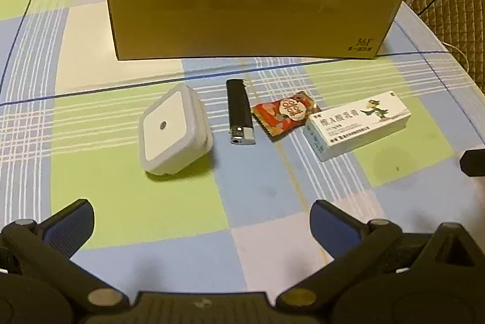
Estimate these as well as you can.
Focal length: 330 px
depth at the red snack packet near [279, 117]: 13 inches.
